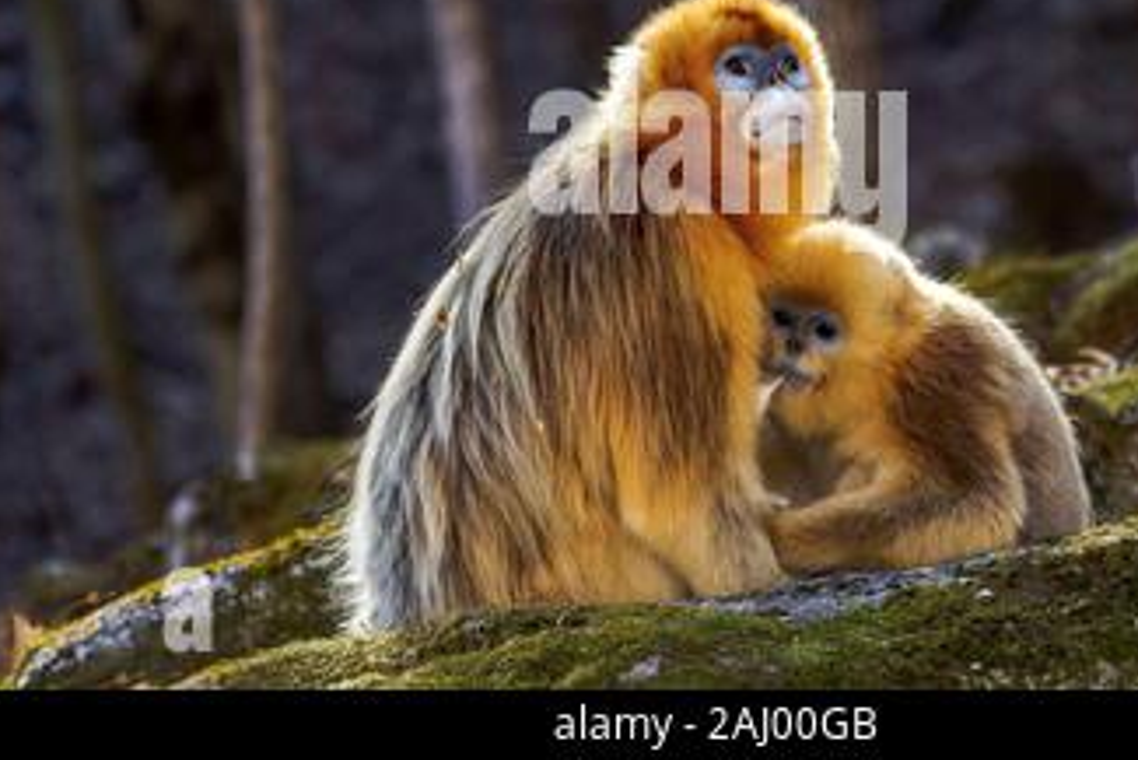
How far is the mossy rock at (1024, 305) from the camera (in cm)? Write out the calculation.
Edges: (962, 271), (1055, 325)
Actual size ≈ 30.6 cm
Size in the image = √((1055 − 962)² + (325 − 271)²) = 108 px
Focal length ≈ 2640 px
Distance from the camera = focal length × actual size ÷ size in the image = 2640 × 30.6 ÷ 108 = 748.0 cm
